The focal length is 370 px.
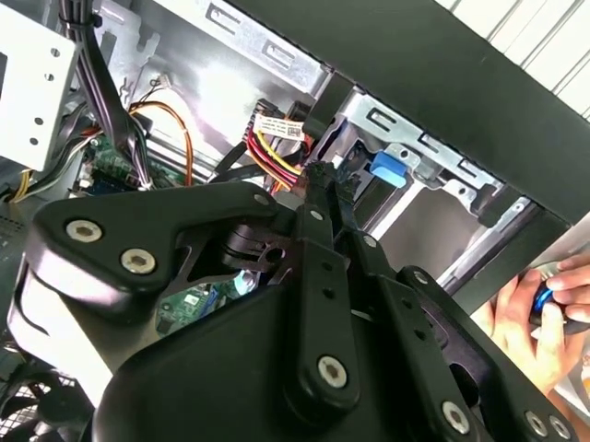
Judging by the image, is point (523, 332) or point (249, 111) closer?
point (249, 111)

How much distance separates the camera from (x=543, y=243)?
17.0cm

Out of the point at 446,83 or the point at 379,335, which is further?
the point at 446,83

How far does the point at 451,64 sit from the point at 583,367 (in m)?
0.629

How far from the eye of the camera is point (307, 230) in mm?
112

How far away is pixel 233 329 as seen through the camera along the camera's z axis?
73 millimetres

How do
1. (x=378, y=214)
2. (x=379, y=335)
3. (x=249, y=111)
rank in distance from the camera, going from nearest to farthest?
(x=379, y=335)
(x=378, y=214)
(x=249, y=111)

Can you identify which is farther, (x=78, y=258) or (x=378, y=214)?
(x=378, y=214)

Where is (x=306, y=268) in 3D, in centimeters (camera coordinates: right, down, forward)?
(0.3, 1.2, 8.8)

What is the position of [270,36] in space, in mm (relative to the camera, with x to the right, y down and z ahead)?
(-8, -64, 128)

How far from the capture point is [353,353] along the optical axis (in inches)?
2.78

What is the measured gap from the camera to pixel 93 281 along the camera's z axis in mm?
65

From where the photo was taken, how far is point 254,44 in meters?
0.129

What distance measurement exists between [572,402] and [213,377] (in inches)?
28.93

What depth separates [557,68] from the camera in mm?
298

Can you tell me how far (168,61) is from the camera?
287 millimetres

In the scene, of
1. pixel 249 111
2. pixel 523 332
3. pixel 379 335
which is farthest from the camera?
pixel 523 332

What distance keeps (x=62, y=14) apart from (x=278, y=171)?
112 mm

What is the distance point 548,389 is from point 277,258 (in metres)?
0.447

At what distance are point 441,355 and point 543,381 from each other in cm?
41.9

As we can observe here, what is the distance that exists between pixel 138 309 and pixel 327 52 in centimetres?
10.6

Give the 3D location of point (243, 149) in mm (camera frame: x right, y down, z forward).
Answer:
(-37, -52, 275)

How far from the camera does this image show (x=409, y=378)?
0.072m
